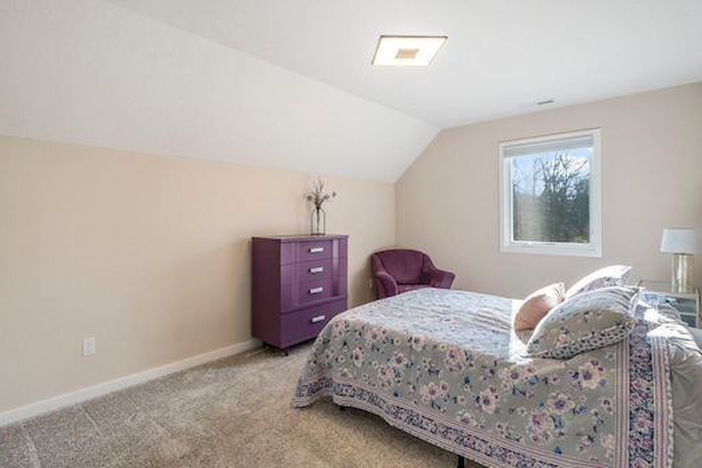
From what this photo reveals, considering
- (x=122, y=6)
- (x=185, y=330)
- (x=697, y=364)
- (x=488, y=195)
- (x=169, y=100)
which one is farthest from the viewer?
(x=488, y=195)

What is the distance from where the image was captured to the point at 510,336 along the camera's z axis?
7.05 ft

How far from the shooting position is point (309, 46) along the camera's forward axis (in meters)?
2.38

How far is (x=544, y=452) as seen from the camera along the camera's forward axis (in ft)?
5.44

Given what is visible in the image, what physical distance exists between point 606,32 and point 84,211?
371 centimetres

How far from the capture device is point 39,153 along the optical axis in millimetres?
2229

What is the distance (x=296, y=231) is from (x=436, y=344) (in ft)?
7.70

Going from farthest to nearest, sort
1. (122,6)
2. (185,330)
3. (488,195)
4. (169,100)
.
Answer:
(488,195)
(185,330)
(169,100)
(122,6)

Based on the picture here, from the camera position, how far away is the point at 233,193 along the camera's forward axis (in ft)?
11.0

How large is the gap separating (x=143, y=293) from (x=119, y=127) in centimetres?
128

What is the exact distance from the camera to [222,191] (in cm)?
327

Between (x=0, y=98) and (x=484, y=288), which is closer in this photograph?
(x=0, y=98)

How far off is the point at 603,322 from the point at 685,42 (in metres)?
2.23

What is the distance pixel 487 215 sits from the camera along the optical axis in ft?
14.4

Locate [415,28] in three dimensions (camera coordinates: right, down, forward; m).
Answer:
(0.40, -1.29, 2.21)

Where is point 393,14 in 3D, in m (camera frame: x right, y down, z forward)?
(0.24, -1.28, 2.04)

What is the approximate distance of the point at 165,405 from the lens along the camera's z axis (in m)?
2.42

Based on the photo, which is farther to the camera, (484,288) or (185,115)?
(484,288)

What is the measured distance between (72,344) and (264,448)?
62.1 inches

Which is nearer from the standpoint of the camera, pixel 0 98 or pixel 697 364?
pixel 697 364

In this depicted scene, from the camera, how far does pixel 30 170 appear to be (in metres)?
2.20

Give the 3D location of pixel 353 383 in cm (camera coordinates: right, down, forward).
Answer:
(1, 93, 229)

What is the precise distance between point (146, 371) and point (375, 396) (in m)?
1.87
